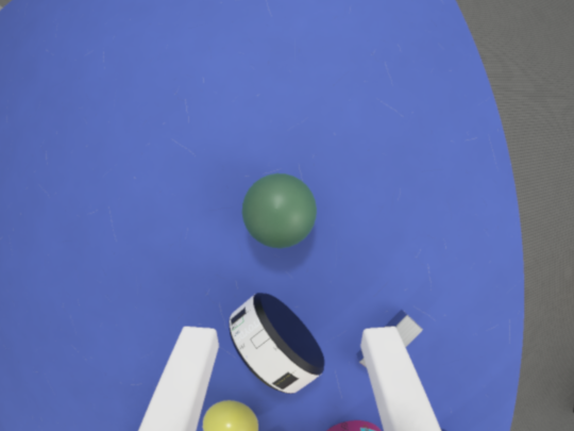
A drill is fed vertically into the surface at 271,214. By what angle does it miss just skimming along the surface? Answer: ~82°.
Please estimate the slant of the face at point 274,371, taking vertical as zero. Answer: ~84°.
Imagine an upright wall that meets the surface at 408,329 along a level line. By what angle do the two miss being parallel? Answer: ~90°.
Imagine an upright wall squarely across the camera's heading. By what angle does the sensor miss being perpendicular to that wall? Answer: ~3°.
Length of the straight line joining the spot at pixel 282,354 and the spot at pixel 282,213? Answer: ~99 mm.
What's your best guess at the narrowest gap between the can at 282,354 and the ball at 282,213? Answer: ~39 mm.
